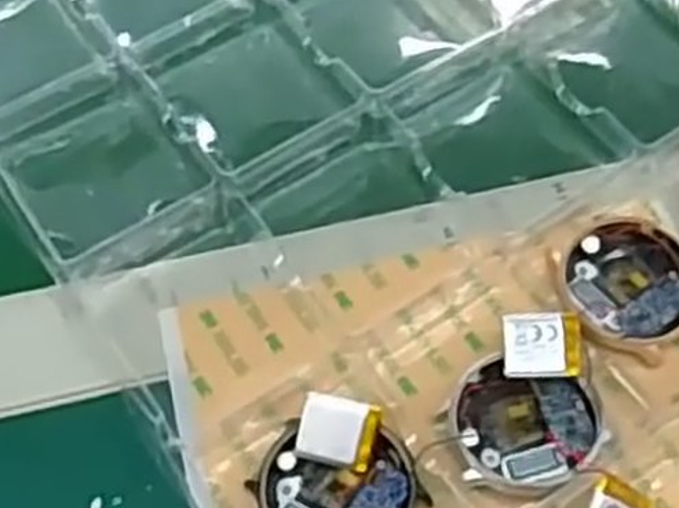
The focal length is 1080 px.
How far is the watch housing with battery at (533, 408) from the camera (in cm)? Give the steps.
Edge pixels: (529, 313), (529, 495)
Real span ~ 5.3 cm
Span in pixels = 495 - 313 = 182 px
Distance = focal length * real span / span in pixels = 1080 * 5.3 / 182 = 31.5 cm
